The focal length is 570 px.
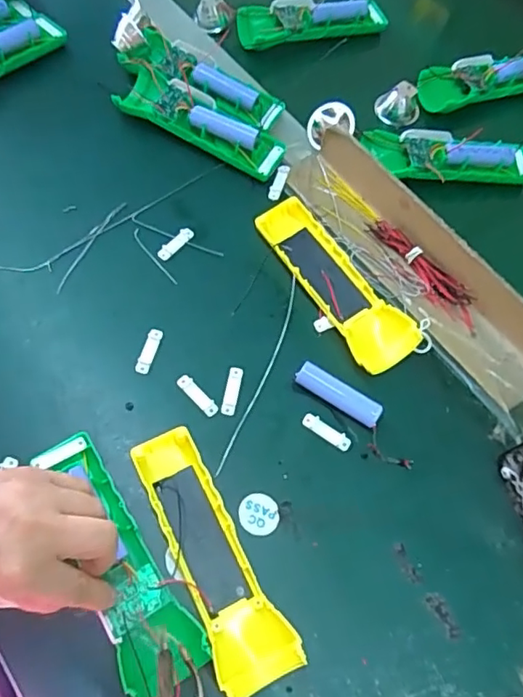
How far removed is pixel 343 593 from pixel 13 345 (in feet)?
0.98

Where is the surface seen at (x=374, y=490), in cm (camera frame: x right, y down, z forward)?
(7.9, 10.0, 42.0)

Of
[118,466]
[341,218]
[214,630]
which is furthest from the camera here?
[341,218]

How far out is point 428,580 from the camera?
401mm

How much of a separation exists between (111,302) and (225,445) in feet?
0.50

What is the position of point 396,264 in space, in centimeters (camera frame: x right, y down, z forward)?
(11.4, -7.2, 49.6)

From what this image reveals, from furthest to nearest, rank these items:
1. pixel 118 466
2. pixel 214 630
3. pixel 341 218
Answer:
pixel 341 218 → pixel 118 466 → pixel 214 630

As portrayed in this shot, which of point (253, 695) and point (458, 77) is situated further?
point (458, 77)

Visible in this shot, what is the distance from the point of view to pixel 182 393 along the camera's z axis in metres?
0.43

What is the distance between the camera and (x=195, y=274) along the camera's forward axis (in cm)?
47.9

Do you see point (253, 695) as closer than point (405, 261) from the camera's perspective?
Yes

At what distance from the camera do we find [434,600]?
0.40 m

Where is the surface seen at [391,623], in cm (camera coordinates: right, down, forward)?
(8.3, 17.7, 38.8)

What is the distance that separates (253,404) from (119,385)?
4.05 inches

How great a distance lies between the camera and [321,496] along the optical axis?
41.5cm

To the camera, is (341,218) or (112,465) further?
(341,218)

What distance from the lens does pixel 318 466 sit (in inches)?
16.68

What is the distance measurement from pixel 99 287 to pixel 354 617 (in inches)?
12.16

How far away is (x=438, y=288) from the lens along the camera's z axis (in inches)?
19.08

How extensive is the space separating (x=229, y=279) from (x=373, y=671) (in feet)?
0.97

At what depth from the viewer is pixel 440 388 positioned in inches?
18.22

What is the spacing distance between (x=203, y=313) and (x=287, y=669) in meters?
0.25

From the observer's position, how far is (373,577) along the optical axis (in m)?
0.40
